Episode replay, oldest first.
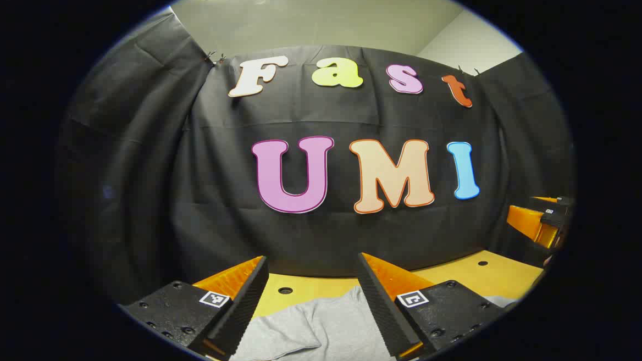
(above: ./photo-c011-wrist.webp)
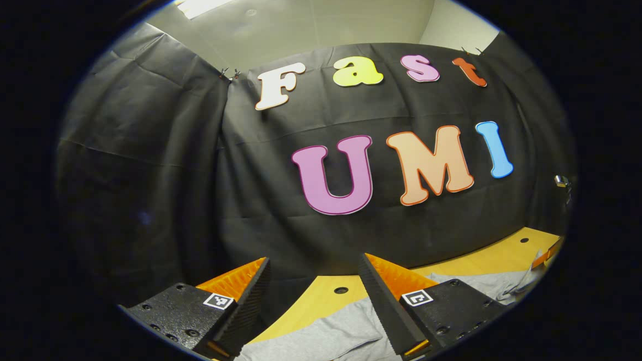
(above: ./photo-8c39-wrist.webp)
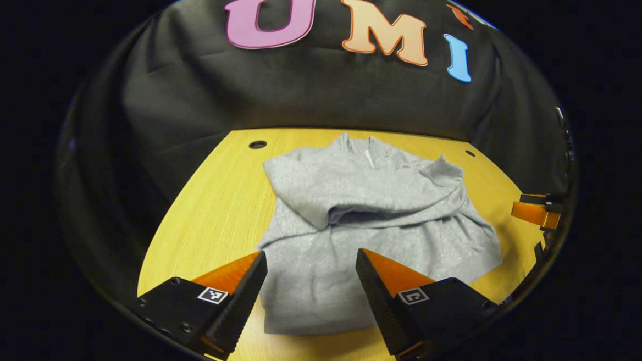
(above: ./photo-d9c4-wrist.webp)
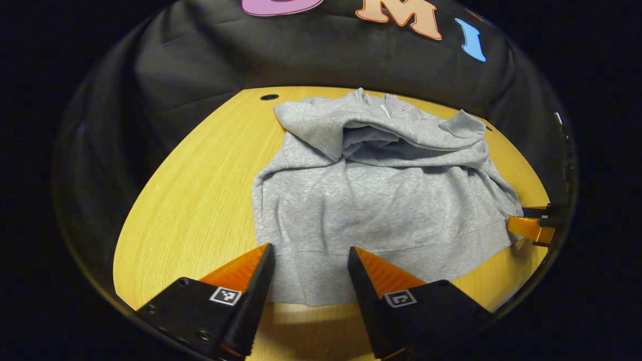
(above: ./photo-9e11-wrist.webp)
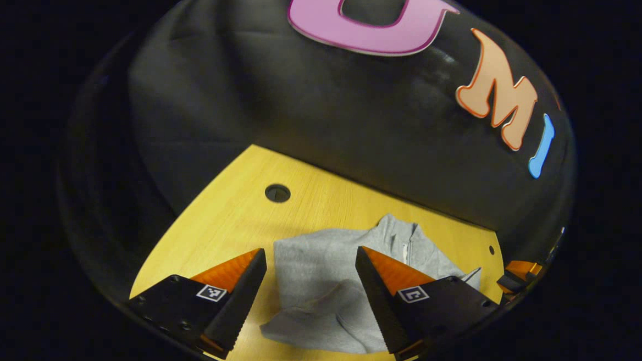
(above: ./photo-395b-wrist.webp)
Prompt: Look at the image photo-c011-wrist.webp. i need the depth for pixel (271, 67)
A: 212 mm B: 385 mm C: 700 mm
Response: C: 700 mm

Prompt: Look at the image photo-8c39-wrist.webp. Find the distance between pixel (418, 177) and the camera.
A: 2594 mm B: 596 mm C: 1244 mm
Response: B: 596 mm

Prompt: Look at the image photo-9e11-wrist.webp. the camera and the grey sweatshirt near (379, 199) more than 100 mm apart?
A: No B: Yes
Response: B: Yes

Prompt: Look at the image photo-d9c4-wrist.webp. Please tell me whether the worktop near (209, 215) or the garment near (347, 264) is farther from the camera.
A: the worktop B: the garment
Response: A: the worktop

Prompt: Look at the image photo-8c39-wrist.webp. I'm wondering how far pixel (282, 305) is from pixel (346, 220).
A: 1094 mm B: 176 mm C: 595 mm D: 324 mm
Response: C: 595 mm

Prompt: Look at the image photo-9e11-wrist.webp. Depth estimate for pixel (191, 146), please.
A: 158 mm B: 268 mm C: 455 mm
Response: B: 268 mm

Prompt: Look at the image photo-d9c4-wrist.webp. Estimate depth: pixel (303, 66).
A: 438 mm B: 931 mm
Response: A: 438 mm

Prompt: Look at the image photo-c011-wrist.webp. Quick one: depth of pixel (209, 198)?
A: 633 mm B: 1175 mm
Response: A: 633 mm

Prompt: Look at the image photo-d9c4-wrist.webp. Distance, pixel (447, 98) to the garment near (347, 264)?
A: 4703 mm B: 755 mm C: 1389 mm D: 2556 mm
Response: B: 755 mm

